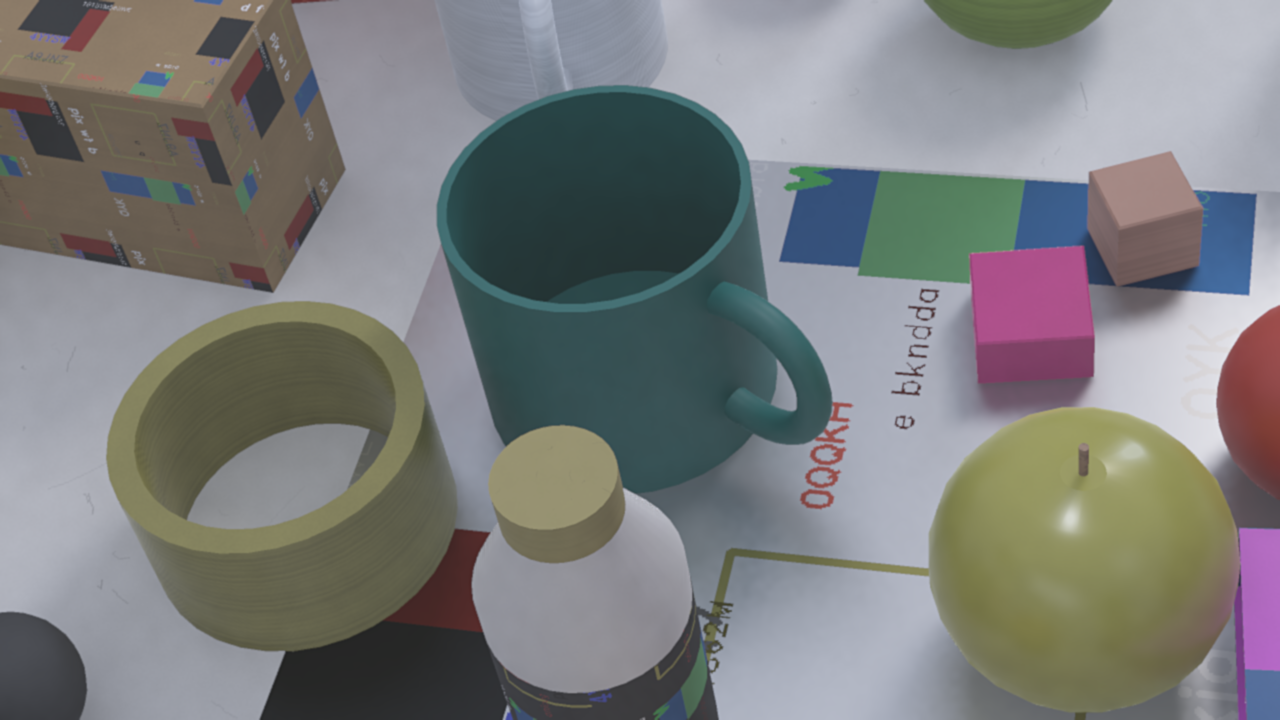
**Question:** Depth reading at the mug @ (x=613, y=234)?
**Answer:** 70.4 cm.

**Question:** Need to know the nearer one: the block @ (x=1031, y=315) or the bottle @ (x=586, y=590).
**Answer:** The bottle.

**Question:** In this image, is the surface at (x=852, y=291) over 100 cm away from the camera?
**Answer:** No.

